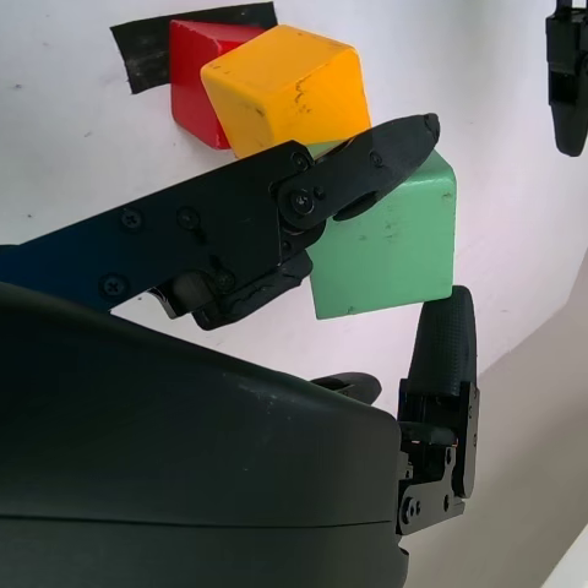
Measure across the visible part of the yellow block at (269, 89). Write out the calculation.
Real span ≈ 5.8 cm
Endpoints: (210, 100), (361, 73)
Span in pixels = √((361 − 210)² + (100 − 73)²) = 153 px
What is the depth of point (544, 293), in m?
0.77
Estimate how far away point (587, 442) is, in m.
0.78
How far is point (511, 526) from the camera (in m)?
0.69
